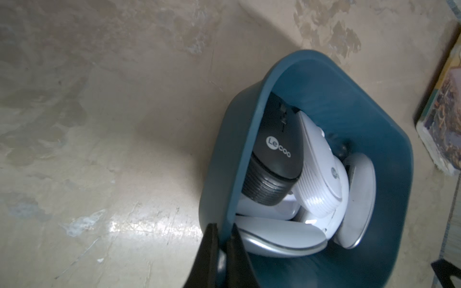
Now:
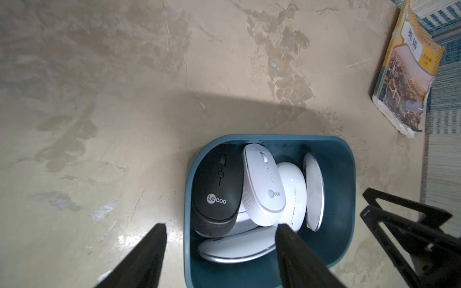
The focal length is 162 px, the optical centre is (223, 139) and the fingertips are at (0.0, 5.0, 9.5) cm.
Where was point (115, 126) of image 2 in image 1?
[111, 115]
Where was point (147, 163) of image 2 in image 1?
[147, 168]
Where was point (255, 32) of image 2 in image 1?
[302, 21]
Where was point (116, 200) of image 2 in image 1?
[101, 211]
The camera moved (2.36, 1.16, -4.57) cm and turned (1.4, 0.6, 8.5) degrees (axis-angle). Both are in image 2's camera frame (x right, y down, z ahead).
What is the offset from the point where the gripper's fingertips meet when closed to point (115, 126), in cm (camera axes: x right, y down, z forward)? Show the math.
Same point in image 1: (111, 115)
Lens distortion: small
Without the rotation = (111, 115) rotated by (-1.4, -0.6, -8.5) degrees = (107, 136)
Disparity in y = 136 - 126 = 10 px
Pixels from centre = 136 - 139 = -3 px
Depth = (focal length * move down - pixels from centre * move ahead) / disparity = (162 * 1.16 - (-3) * (-4.57)) / 10 = (187.92 - 13.71) / 10 = 174.21 / 10 = 17.4 cm
Right of the camera = (x - centre x) * depth / focal length = (115 - 223) * 17.4 / 162 = -11.6 cm
Down from the camera = (y - centre y) * depth / focal length = (126 - 139) * 17.4 / 162 = -1.4 cm
Offset = (right, down, depth) - fingertips = (-11.6, -1.4, 17.4) - (0.0, 5.0, 9.5) = (-11.6, -6.4, 7.9) cm
Between the fingers? no
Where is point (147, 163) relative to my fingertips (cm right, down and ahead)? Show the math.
Same point in image 1: (147, 168)
Lens distortion: small
Without the rotation = (147, 168) rotated by (-1.4, -0.6, -8.5) degrees = (150, 183)
Disparity in y = 183 - 163 = 20 px
Pixels from centre = 183 - 139 = 44 px
Depth = (focal length * move down - pixels from centre * move ahead) / disparity = (162 * 1.16 - 44 * (-4.57)) / 20 = (187.92 - (-201.08)) / 20 = 389 / 20 = 19.4 cm
Right of the camera ≈ -9.1 cm
Down from the camera ≈ 2.7 cm
Offset = (right, down, depth) - fingertips = (-9.1, 2.7, 19.4) - (0.0, 5.0, 9.5) = (-9.1, -2.3, 9.9) cm
Between the fingers? no
